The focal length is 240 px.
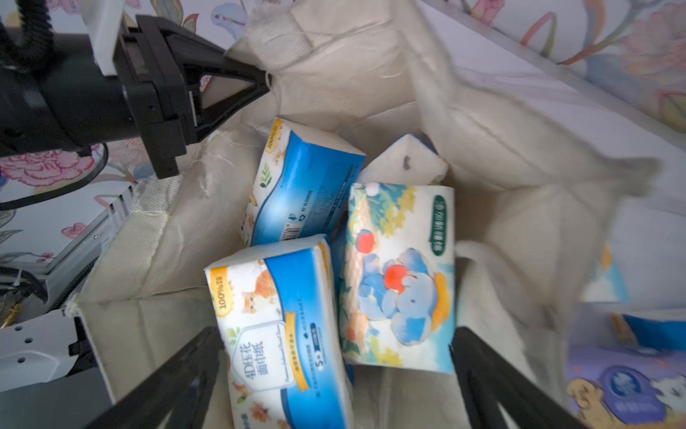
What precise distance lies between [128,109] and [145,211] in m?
0.069

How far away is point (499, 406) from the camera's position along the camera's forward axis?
7.8cm

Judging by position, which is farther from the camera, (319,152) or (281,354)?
(319,152)

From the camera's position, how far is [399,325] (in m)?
0.185

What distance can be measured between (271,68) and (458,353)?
0.198 m

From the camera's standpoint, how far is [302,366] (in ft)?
0.562

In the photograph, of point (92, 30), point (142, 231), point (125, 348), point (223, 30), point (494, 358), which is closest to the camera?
point (494, 358)

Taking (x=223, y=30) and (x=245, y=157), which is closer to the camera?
(x=245, y=157)

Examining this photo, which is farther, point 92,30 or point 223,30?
point 223,30

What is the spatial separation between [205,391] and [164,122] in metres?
0.139

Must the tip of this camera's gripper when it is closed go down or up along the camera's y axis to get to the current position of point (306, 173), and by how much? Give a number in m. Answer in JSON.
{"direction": "up", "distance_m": 0.076}

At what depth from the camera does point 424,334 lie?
0.182 m

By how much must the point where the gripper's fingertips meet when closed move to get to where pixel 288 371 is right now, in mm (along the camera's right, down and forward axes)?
(-34, 60, 76)

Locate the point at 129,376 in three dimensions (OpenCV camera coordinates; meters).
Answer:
(-0.121, 0.094, 0.141)

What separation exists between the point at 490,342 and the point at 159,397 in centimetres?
17.1

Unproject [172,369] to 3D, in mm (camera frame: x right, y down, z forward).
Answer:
(-48, 45, 71)

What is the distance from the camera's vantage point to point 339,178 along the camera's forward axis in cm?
22.2

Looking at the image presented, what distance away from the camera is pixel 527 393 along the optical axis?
0.062m

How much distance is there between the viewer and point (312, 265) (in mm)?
172

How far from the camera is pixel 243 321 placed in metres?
0.173

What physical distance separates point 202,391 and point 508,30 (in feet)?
1.926

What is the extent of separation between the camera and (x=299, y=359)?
6.73 inches

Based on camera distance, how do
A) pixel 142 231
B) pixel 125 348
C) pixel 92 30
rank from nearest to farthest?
pixel 92 30
pixel 125 348
pixel 142 231

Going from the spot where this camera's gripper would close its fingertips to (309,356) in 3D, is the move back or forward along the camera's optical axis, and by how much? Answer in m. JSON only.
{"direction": "forward", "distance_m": 0.076}

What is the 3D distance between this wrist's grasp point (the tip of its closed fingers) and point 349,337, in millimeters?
110

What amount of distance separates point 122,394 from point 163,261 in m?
0.075

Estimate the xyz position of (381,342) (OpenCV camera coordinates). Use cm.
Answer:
(3.6, 9.9, 18.7)
